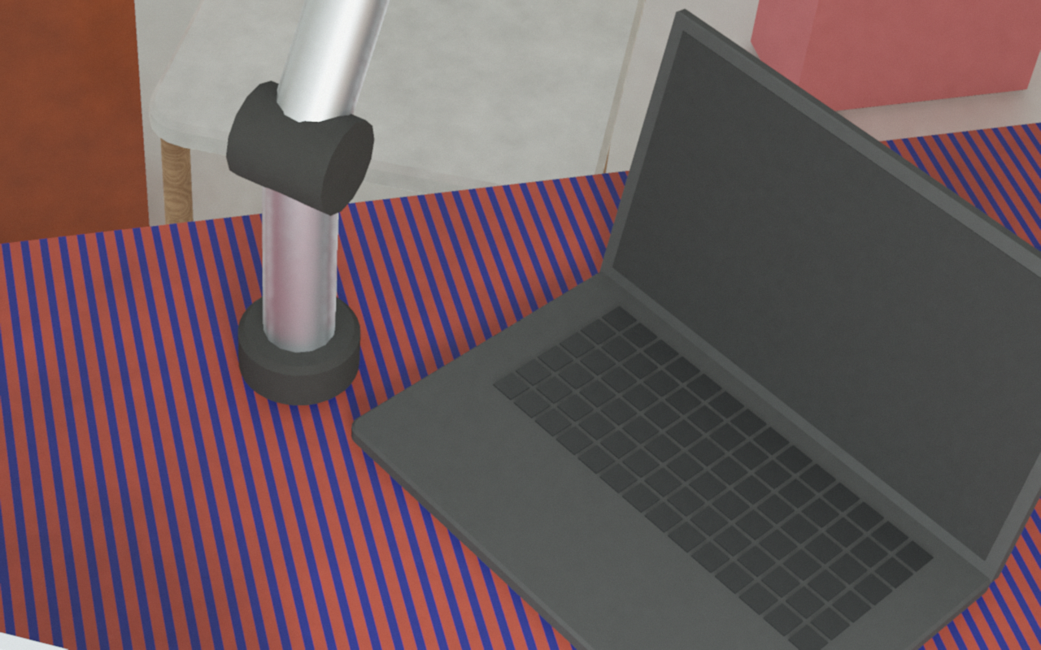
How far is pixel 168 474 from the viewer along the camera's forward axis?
1172mm

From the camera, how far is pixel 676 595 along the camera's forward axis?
1.127 m

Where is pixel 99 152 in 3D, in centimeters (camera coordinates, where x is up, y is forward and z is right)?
(20.0, 228.8, -48.6)

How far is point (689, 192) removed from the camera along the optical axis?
1226mm

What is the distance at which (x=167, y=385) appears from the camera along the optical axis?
48.08 inches

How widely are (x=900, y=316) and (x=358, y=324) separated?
0.331 meters

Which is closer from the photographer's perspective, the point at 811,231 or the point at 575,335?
the point at 811,231

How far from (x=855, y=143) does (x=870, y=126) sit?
1.606 m

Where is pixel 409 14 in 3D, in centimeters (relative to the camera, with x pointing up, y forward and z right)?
(31.8, 202.3, -11.3)

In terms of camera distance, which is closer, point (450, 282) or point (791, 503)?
point (791, 503)

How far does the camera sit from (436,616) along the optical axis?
1117 mm

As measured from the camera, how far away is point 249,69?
6.363ft

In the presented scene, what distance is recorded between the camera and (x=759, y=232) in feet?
3.922

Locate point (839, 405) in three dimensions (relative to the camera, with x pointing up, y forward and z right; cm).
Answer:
(-4.9, 119.4, 19.2)

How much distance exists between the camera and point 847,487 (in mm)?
1194

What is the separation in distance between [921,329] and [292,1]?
1.058 metres

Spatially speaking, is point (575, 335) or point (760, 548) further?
point (575, 335)

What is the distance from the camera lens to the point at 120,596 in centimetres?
110.8

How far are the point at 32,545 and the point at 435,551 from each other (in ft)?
0.752

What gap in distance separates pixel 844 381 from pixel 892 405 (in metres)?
0.035

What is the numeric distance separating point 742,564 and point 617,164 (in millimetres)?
1488
